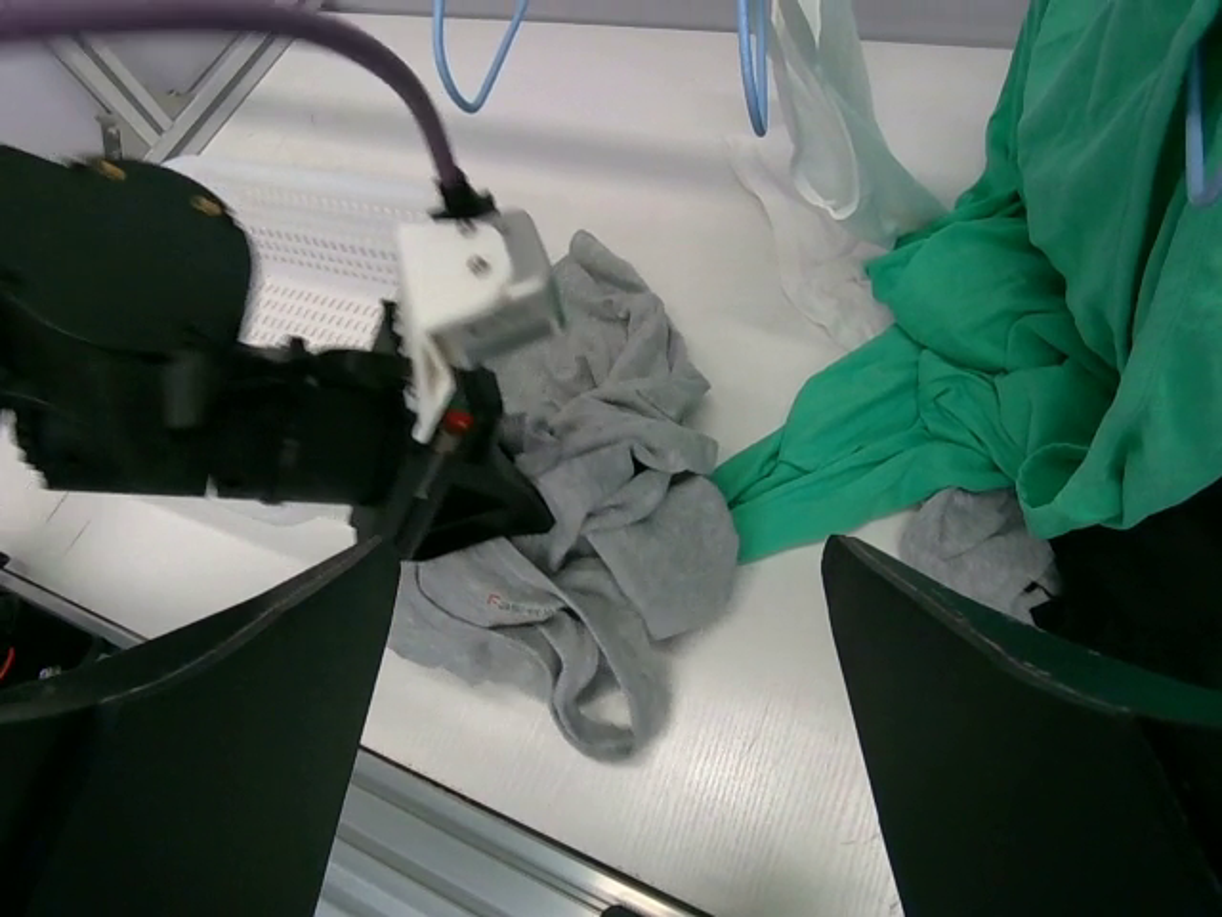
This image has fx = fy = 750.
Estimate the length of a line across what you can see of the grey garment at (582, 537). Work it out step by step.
Real size ≈ 26.2 cm
Opposite edges: (509, 683), (683, 340)
Size in the image = √((683 - 509)² + (683 - 340)²) = 385 px
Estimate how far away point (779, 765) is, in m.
0.415
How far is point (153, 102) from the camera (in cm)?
75.4
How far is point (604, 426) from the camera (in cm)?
40.9
